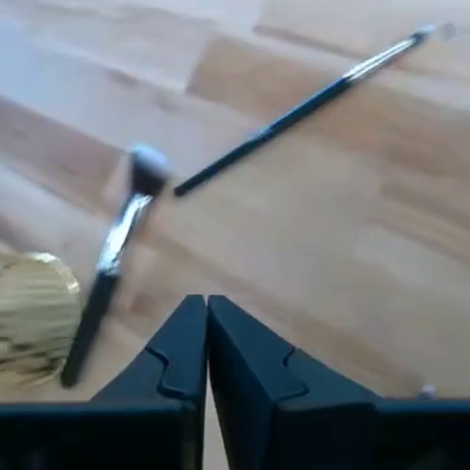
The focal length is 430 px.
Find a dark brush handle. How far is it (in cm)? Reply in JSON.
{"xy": [105, 283], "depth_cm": 23.4}
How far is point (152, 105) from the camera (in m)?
0.251
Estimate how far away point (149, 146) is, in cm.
24.7
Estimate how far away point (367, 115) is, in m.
0.202
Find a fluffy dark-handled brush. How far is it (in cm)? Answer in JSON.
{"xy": [150, 166], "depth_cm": 23.6}
